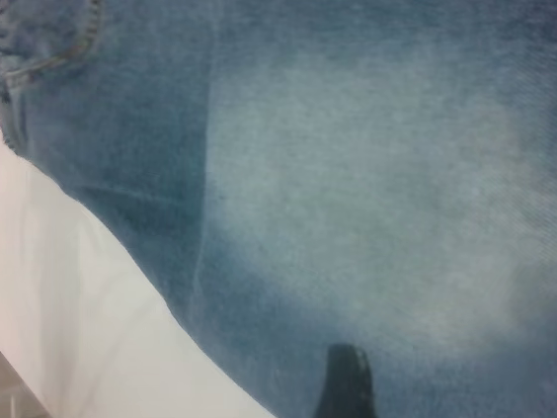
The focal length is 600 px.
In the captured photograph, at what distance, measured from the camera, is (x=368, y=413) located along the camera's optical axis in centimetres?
9.6

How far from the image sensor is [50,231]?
0.476m

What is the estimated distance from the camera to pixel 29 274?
524mm

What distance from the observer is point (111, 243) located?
0.406 metres

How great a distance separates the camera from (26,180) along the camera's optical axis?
0.497 meters

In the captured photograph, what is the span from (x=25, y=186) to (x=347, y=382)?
0.455 meters

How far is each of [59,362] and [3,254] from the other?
129 mm

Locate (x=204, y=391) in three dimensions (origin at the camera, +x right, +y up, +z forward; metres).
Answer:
(-0.042, -0.105, 0.344)

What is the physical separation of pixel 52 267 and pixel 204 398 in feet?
0.672

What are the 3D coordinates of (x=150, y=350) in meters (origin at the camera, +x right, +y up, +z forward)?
(-0.082, -0.091, 0.385)

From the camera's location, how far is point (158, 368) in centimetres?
38.1

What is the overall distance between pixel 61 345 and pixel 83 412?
0.186 feet

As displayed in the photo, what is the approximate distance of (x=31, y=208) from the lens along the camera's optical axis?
0.498 metres

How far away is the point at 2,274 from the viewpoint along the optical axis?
0.574 metres

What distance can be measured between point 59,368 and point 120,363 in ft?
0.371

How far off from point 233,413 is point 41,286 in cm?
25.5

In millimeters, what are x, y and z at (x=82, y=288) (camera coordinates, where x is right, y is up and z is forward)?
(-145, -59, 447)

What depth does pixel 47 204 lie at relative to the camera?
471 mm
